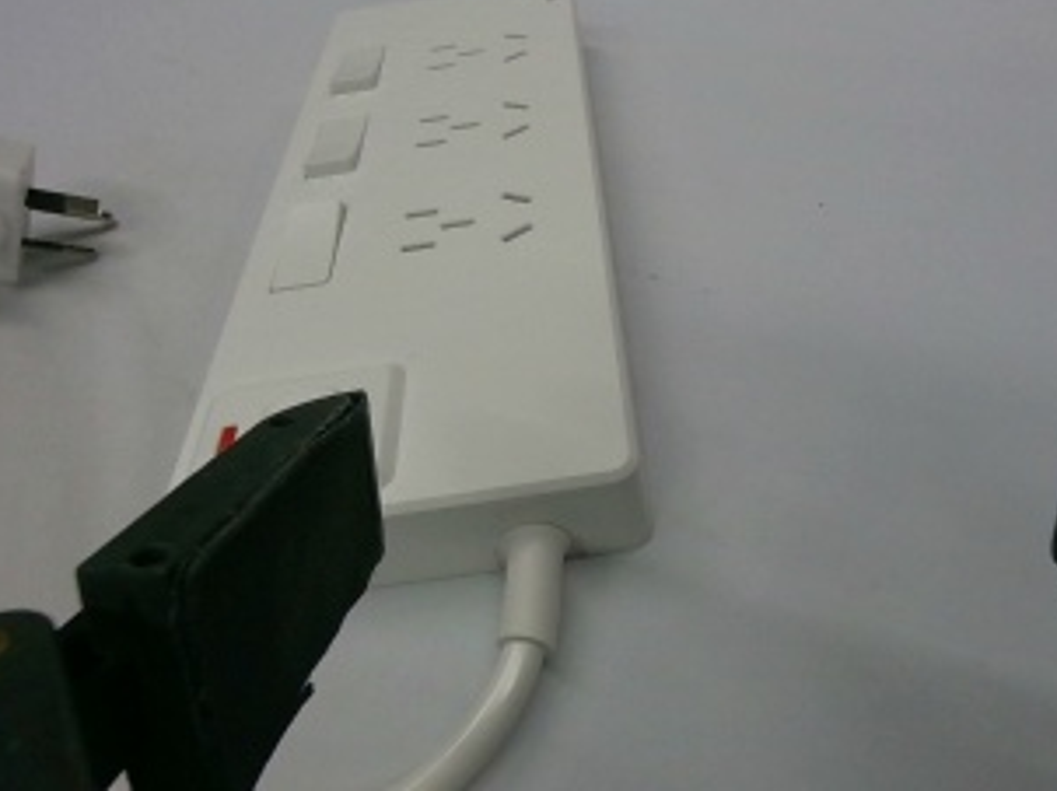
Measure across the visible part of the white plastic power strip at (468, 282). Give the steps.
True span ≈ 8.5 cm
Opposite edges: (228, 317), (609, 263)
Span in pixels = √((609 − 228)² + (317 − 263)²) = 385 px
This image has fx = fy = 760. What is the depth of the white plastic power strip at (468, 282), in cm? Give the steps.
Depth = focal length × true span / span in pixels = 760 × 8.5 / 385 = 16.8 cm
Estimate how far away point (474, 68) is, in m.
0.229
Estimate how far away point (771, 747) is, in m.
0.122
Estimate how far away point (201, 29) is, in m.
0.328
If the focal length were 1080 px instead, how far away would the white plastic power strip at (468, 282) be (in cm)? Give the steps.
Depth = focal length × true span / span in pixels = 1080 × 8.5 / 385 = 23.8 cm
